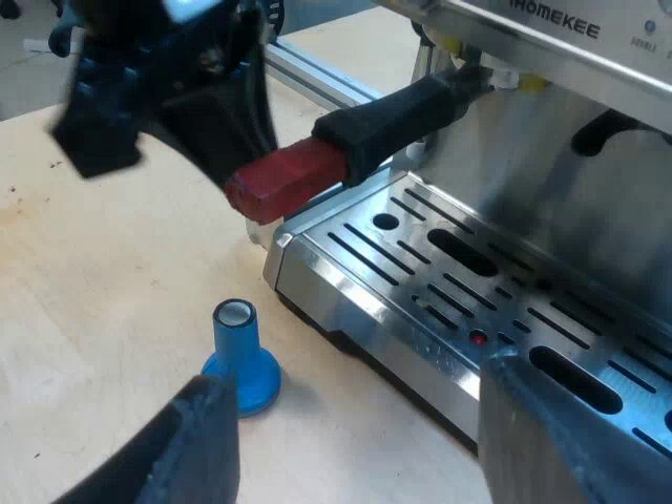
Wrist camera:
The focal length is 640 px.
Which of these is closer to the viewer: the handle at <394, 124> or the tabletop at <95, 294>?
=> handle
How far is the drip tray at <420, 263> from where the picture was taken? Give it in centimetres. Digits only.
=> 42.4
The surface at <338, 293>: less than 17 cm from camera?
=> No
More than 70 cm between the camera and the surface at <191, 299>?
=> No
How much distance separates the camera from the blue tamper at <239, 362>? Give it in centimetres. Digits only.
=> 37.9
For the log: distance between the blue tamper at <239, 362> and the tabletop at <95, 294>? Give it in centimetres. Digits only.
=> 15.1
What is the distance between the camera and the surface at <459, 80>? Give it in centimetres. Digits only.
=> 31.2
